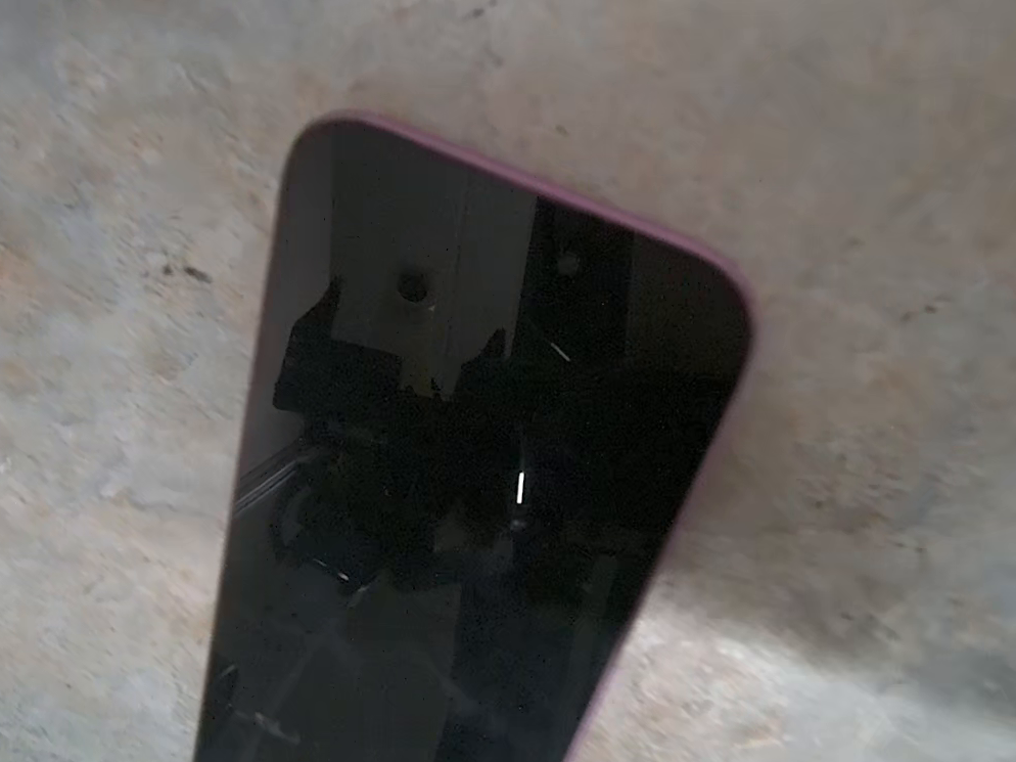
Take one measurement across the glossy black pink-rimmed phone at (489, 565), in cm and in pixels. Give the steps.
Actual size: about 7.6 cm
Opposite edges: (238, 458), (629, 625)
Apparent size = sqrt((629 - 238)^2 + (625 - 458)^2) = 425 px
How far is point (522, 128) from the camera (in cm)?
9.9
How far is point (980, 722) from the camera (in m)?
0.114
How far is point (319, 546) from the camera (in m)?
0.128
